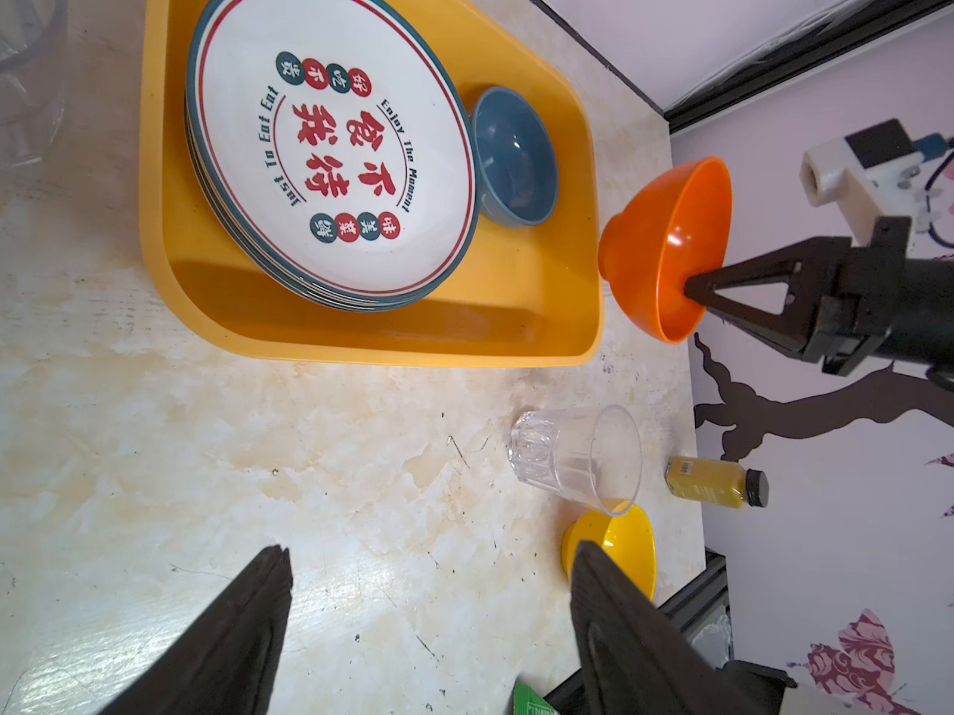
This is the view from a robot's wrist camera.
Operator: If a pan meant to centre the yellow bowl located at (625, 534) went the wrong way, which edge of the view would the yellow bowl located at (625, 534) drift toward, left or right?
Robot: Right.
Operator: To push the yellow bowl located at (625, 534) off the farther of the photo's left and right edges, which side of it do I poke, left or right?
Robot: Right.
